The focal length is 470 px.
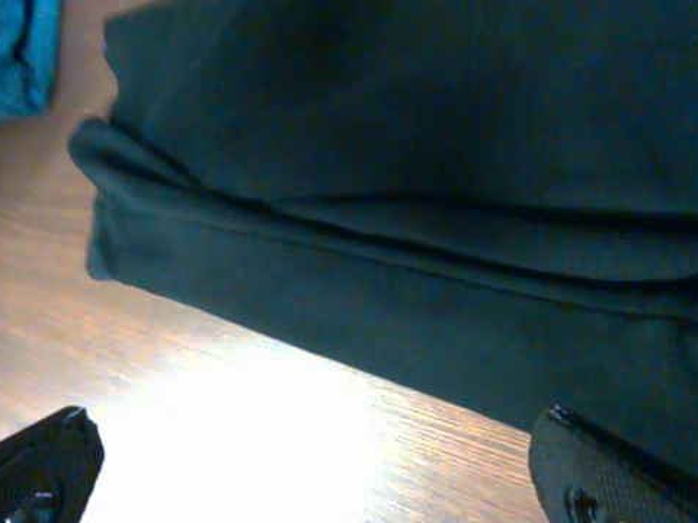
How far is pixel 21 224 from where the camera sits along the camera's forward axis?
1.475ft

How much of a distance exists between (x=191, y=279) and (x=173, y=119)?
11.2 cm

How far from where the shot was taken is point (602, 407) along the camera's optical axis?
0.185 meters

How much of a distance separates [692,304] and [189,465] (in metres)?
0.297

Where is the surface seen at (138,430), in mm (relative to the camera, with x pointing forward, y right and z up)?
(344, -159, -128)

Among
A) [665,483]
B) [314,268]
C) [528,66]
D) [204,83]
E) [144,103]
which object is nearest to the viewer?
[665,483]

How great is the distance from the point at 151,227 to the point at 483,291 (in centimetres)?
22.8

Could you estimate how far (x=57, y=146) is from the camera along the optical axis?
415mm

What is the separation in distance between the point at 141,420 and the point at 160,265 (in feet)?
0.400

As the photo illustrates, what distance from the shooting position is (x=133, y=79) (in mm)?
347

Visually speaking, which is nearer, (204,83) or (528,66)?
(528,66)

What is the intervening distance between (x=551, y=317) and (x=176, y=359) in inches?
9.61

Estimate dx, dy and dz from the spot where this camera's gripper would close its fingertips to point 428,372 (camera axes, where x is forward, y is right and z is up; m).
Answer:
(0.127, 0.044, -0.017)

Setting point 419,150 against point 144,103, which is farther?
point 144,103

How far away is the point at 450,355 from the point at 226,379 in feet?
0.502

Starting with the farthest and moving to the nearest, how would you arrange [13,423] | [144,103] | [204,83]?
[13,423], [144,103], [204,83]

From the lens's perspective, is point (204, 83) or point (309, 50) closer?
point (309, 50)

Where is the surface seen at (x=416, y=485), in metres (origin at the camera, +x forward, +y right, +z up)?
(0.230, 0.032, -0.109)

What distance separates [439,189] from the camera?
0.216 m

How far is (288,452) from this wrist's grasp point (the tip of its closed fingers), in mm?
194

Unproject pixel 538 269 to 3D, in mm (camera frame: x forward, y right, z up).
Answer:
(195, 75, -3)

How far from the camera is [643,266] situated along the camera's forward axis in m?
0.174

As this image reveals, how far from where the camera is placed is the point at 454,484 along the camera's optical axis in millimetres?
221

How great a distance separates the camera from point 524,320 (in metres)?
0.197

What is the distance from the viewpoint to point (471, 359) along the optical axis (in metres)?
0.209

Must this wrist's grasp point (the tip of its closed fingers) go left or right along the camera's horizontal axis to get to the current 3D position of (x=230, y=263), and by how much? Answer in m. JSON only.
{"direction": "left", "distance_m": 0.065}

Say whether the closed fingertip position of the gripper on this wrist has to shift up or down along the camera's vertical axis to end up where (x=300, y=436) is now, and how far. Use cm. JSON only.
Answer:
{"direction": "down", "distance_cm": 6.5}
